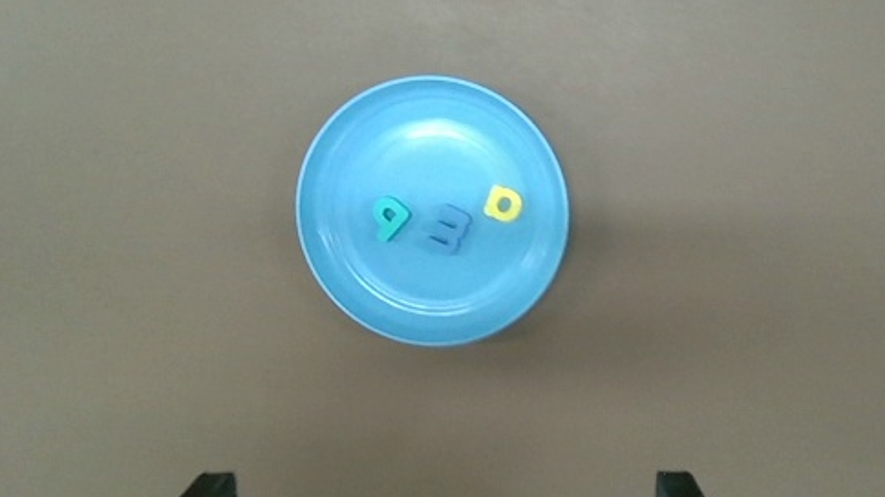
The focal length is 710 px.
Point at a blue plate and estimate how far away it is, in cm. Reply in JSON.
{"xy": [434, 201], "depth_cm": 52.9}
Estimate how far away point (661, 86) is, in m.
0.513
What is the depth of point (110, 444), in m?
0.578
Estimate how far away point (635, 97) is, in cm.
51.5
